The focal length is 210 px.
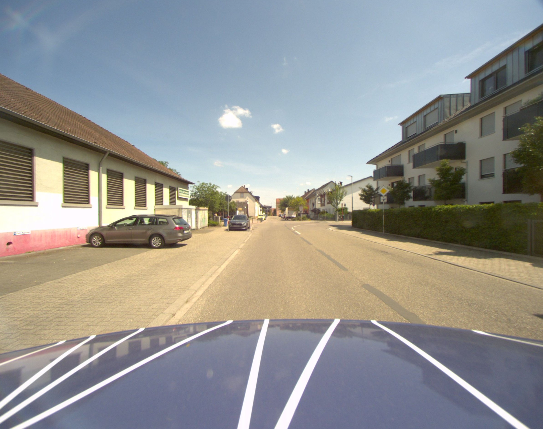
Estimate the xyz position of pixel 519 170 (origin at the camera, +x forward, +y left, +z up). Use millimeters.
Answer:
(7884, -9152, 1609)

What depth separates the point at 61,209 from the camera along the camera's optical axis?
8.90 meters

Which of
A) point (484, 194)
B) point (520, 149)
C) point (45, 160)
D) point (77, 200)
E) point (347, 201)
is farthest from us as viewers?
point (347, 201)

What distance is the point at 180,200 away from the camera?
20.8 meters

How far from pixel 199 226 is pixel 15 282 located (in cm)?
1518

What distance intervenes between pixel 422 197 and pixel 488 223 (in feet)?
29.9

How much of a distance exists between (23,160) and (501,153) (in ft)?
77.2

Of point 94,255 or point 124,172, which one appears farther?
point 124,172

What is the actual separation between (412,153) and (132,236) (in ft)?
78.9

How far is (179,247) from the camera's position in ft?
33.2

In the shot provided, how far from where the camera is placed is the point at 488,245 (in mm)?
8516

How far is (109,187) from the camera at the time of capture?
461 inches

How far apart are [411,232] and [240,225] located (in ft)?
41.9

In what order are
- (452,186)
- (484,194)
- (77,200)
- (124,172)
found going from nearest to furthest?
1. (77,200)
2. (452,186)
3. (124,172)
4. (484,194)

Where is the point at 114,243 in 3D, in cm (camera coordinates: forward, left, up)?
(884, 682, -125)

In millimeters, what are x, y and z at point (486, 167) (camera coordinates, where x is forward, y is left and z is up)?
(13704, -13832, 3045)

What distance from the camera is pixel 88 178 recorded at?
10285 millimetres

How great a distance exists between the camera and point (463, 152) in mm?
14882

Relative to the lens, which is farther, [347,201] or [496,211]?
[347,201]

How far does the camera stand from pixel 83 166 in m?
10.2

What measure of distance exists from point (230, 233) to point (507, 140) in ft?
62.0

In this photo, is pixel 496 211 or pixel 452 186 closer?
pixel 496 211

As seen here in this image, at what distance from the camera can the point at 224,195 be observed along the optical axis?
40627mm
